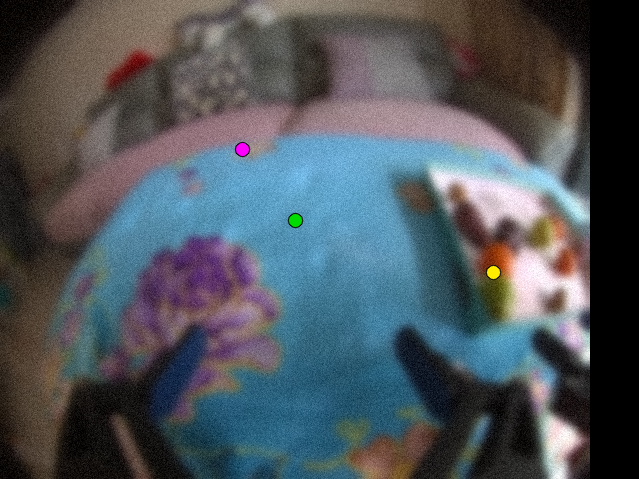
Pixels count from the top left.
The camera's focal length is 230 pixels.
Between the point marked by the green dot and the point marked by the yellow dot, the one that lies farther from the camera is the point marked by the green dot.
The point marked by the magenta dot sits 15.3 inches from the camera.
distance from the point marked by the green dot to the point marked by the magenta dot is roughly 9.8 inches
